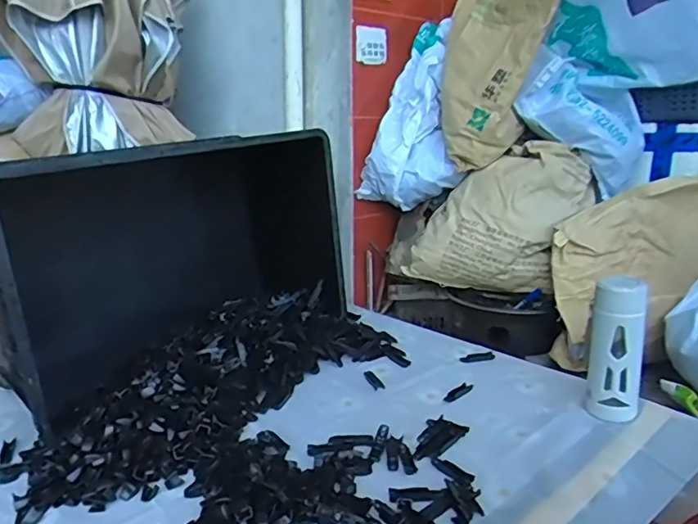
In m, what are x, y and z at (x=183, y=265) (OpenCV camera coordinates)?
(-0.376, 0.008, 1.282)

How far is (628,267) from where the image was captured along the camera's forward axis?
3.813ft

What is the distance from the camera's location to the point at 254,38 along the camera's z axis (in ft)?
5.05

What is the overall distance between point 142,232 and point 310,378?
52.9 centimetres

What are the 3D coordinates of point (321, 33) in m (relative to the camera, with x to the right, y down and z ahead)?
(-0.065, -0.554, 1.363)

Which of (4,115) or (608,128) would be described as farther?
(4,115)

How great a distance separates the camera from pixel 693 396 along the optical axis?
942 millimetres

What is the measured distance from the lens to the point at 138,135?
1.49 m

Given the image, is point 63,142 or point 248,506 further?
point 63,142

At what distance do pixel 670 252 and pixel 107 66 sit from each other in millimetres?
1391

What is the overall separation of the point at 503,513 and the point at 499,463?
0.10 metres

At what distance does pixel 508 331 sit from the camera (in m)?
1.24

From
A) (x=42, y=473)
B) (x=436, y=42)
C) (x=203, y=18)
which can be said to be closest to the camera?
(x=42, y=473)

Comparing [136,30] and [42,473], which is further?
[136,30]

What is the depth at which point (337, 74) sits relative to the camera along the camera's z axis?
135.3cm

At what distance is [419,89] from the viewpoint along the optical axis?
130.9 cm

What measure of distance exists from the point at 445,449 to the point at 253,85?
3.922 ft

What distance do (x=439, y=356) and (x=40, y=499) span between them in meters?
0.67

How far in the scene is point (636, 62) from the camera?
1.25 metres

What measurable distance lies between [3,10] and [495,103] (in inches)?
48.46

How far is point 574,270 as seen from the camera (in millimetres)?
1133

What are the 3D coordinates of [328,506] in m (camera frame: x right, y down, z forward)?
(-0.024, 0.284, 0.655)

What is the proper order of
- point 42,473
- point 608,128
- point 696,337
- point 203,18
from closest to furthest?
point 42,473
point 696,337
point 608,128
point 203,18
